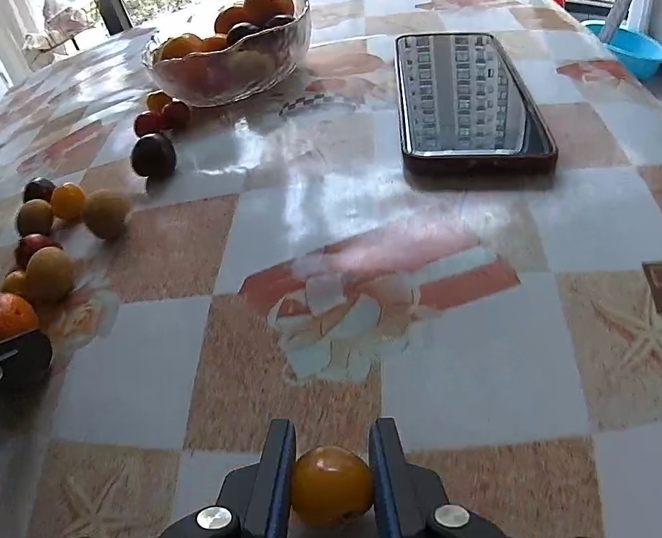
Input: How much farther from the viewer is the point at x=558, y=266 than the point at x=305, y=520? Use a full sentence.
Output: The depth of the point at x=558, y=266 minus the depth of the point at x=305, y=520 comes out to 5.9 centimeters.
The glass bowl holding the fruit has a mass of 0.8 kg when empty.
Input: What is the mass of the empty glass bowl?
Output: The empty glass bowl has a mass of 0.8 kg.
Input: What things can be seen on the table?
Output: Small fruits, a glass bowl of fruit, a phone, a patterned tablecloth
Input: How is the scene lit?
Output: Bright daylight from behind, with glare on the tablecloth
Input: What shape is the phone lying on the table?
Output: Rectangular with rounded corners
